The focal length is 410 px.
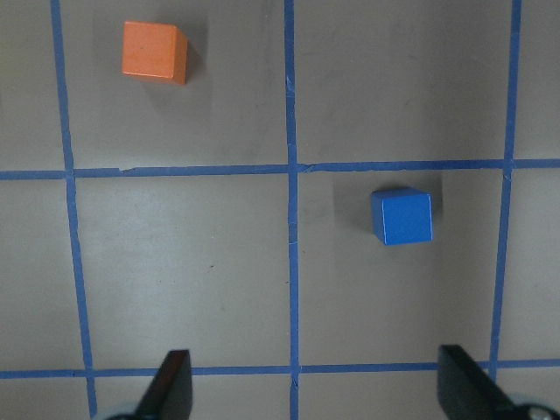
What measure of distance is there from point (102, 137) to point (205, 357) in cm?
27.5

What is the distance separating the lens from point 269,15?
420 mm

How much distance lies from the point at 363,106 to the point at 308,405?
35.5 centimetres

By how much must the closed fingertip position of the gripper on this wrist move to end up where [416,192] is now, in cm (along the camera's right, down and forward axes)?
(12.5, -7.6, 25.5)

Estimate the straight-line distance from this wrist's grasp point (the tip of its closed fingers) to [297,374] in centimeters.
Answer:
35.2

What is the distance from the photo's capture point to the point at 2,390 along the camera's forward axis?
0.487 meters

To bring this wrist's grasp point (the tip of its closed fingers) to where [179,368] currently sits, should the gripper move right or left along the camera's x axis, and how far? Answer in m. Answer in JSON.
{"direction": "left", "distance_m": 0.045}

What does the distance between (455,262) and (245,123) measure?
283 millimetres

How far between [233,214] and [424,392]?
12.31 inches

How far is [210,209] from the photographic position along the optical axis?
1.483 ft

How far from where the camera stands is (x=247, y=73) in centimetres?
42.9

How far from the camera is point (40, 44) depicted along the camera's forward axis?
0.424m

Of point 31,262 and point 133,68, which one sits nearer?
point 133,68

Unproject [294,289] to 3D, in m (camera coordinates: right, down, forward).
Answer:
(0.014, 0.091, 0.467)

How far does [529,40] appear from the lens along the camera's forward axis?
1.392 ft

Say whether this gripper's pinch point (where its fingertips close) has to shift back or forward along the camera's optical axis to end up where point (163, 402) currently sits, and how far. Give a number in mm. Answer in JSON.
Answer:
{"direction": "back", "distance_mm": 47}

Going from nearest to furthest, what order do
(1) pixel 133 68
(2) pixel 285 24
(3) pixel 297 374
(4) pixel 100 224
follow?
(1) pixel 133 68 → (2) pixel 285 24 → (4) pixel 100 224 → (3) pixel 297 374

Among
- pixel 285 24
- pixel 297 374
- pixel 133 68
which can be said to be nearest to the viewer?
pixel 133 68

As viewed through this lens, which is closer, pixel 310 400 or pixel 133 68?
pixel 133 68

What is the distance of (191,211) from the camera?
1.484 feet

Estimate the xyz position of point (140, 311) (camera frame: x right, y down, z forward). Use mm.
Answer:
(-164, 117, 471)

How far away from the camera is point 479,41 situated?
16.70 inches

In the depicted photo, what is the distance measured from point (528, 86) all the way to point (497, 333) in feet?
0.922

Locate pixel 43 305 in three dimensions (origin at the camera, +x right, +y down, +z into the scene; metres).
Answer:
(-0.276, 0.111, 0.470)

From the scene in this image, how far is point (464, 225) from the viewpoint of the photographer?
456 mm

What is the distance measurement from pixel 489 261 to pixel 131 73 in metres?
0.428

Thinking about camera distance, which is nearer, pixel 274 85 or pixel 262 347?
pixel 274 85
